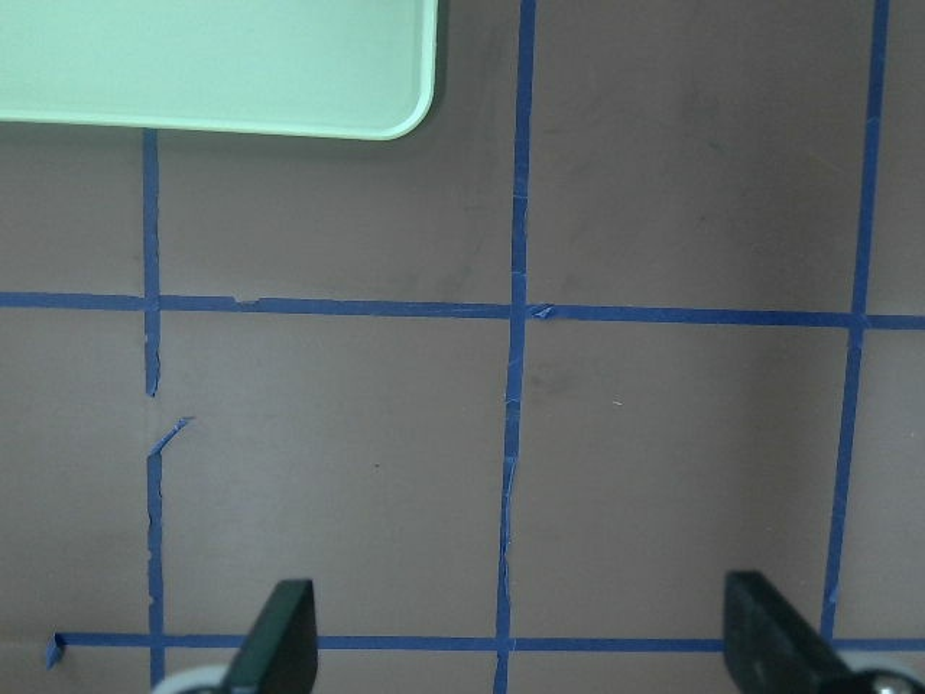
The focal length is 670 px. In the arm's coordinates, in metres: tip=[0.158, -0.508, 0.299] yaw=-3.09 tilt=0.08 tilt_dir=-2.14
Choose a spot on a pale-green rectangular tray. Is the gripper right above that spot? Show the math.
Pale-green rectangular tray: at (325, 68)
Going straight down, the gripper lands at: (468, 415)
Offset right in the image: about -0.087 m
Offset up in the image: about 0.228 m
Image right, in the arm's axes = (cos(yaw), sin(yaw)) = (cos(-3.09), sin(-3.09)) = (-0.999, -0.052)
Image up, in the arm's axes = (-sin(yaw), cos(yaw)) = (0.052, -0.999)
Move = offset right * image right + offset up * image up = -0.087 * (-0.999, -0.052) + 0.228 * (0.052, -0.999) = (0.099, -0.223) m
Target = tip + move = (0.158, -0.508) + (0.099, -0.223) = (0.257, -0.731) m
Length of the move = sqrt(0.099^2 + (-0.223)^2) = 0.244 m
Lined up (within 0.02 m)? 0.244 >= 0.02, so no
